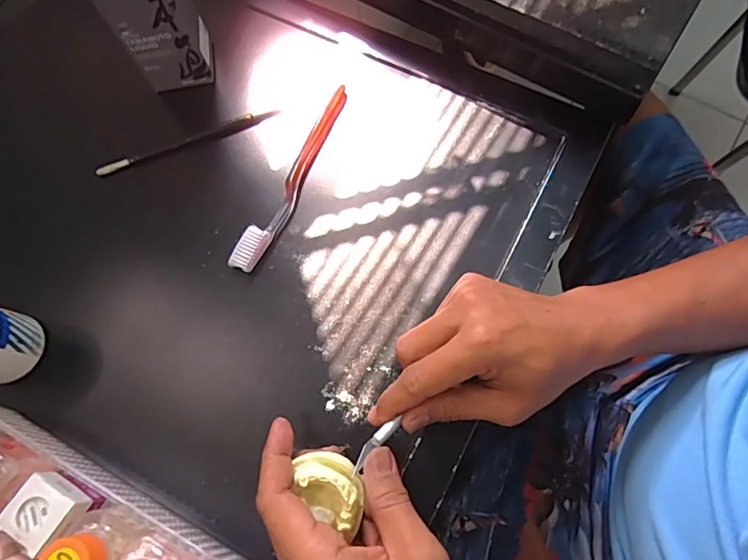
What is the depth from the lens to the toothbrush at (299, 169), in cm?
40.6
